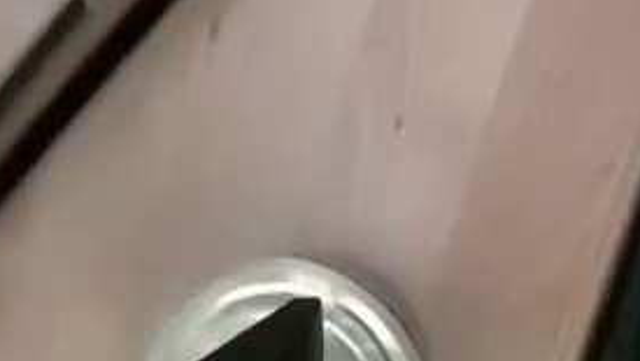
Please report the distance between the lens and the surface at <380, 310>. Report lengths in mm.
210 mm
camera to the surface at <548, 299> distance pls
Report lengths in mm.
234 mm
I need to know if the surface at <229, 299> is closer than 93 mm to the camera. Reply YES or NO.
NO
